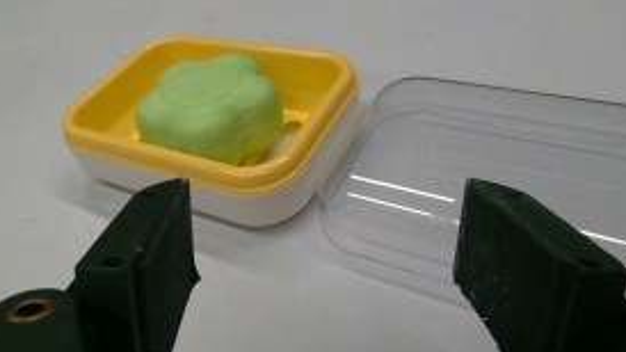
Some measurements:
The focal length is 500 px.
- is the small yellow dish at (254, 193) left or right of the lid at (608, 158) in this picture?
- Left.
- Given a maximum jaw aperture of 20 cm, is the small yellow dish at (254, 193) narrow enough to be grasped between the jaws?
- Yes.
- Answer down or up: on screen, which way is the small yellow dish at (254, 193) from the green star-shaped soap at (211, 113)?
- Down.
